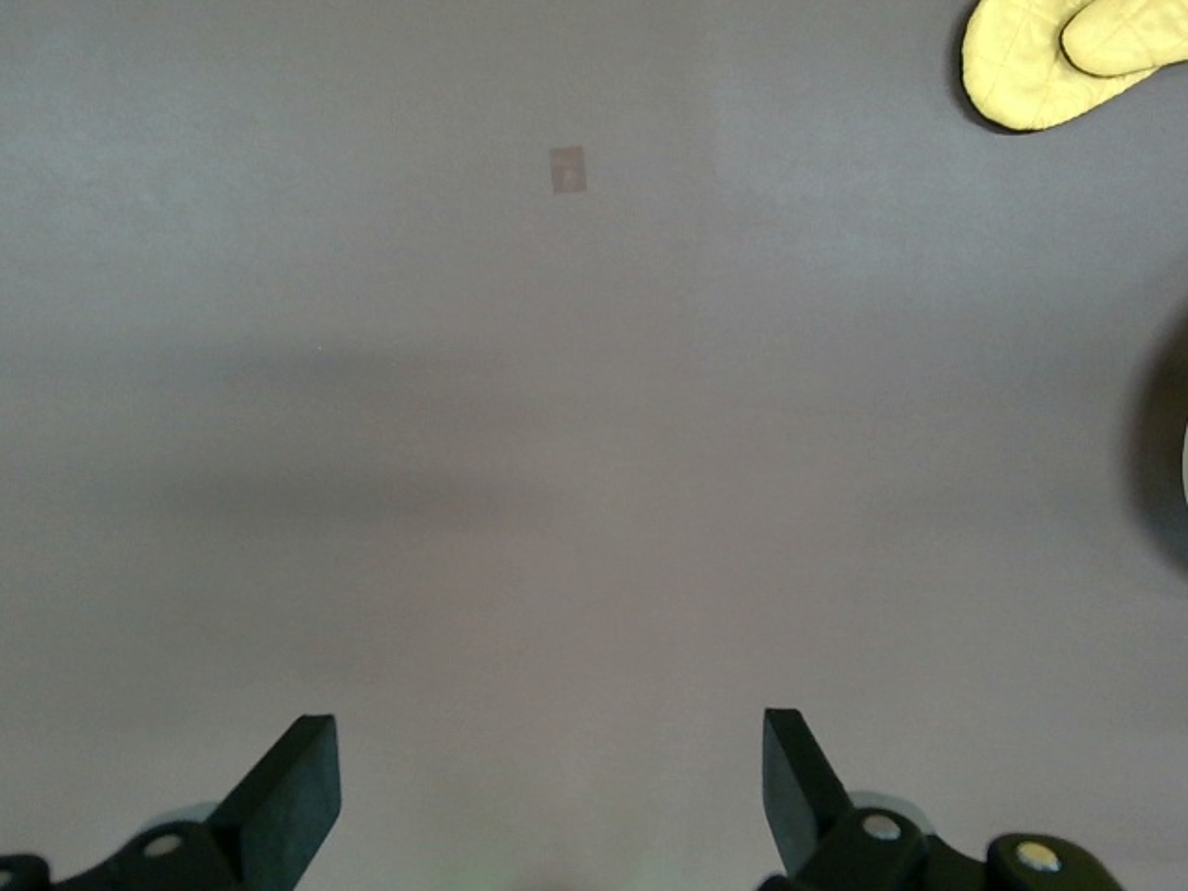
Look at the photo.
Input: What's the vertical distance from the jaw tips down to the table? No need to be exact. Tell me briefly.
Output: The tool tip's height over the table is 38 centimeters.
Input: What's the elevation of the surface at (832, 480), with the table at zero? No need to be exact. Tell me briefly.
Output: Measured up from the table, the surface at (832, 480) is at 0 centimeters.
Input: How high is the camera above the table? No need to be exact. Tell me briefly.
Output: The camera is 52 centimeters above the table.
